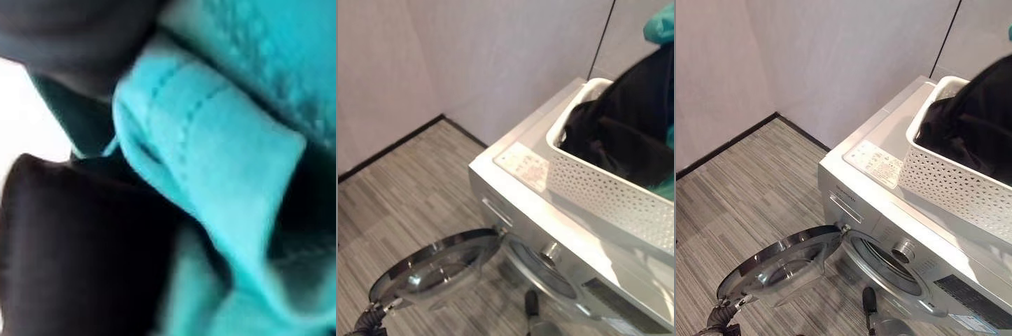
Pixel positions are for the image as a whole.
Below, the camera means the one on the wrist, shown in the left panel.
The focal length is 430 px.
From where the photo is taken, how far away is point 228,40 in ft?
0.208

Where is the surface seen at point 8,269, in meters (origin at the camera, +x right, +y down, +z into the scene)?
(-0.025, 0.017, 0.075)

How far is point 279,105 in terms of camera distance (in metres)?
0.061

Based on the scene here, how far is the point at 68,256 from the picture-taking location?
7.1 centimetres

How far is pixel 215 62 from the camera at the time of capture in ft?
0.217

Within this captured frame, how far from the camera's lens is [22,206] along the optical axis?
8.0cm

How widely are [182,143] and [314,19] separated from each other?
2.5 cm

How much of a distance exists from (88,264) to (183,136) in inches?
0.99

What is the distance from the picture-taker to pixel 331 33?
2.18 inches

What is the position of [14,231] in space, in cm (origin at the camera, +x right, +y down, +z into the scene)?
(-2.6, 1.1, 7.9)

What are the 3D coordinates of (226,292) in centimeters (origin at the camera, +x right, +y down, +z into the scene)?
(0.9, 1.9, 6.4)

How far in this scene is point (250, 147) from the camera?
60 mm

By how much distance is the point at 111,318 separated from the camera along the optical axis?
65 mm

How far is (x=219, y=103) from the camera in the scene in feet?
0.209
